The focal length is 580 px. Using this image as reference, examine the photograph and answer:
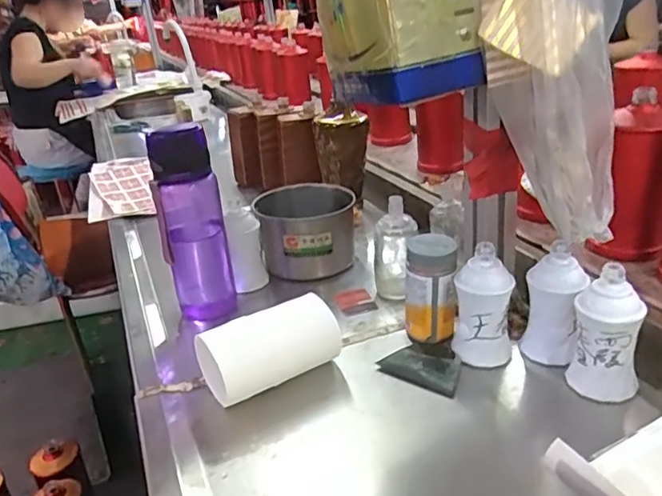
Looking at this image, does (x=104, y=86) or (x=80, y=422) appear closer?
(x=80, y=422)

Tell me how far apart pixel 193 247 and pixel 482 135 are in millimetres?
345

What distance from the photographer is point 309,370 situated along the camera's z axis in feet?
1.921

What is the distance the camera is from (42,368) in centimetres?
164.5

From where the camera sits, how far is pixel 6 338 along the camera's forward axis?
2108 mm

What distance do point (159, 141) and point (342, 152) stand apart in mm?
376

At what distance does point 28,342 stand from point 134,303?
2.801 feet

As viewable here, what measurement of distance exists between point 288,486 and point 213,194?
345 millimetres

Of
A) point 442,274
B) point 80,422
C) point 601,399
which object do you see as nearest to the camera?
point 601,399

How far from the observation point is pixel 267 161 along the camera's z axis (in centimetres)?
109.4

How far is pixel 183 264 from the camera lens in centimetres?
69.2

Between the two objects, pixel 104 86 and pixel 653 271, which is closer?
pixel 653 271

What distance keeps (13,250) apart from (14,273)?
0.056 m

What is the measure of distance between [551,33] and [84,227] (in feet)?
4.811

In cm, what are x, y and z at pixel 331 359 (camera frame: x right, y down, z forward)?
(0.0, 11.5, 59.4)

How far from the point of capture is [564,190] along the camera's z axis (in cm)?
47.8

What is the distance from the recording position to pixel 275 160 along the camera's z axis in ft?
3.553

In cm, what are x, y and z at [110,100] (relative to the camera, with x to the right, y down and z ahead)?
(-85.6, -57.4, 224.7)

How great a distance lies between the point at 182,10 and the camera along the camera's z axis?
82.73 inches

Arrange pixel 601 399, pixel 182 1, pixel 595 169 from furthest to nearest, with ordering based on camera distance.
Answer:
pixel 182 1 → pixel 601 399 → pixel 595 169

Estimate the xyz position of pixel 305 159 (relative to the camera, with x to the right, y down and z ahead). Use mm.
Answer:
(-47, -161, 1051)

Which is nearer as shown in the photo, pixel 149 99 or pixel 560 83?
pixel 560 83

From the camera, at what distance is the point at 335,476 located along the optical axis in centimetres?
64.4
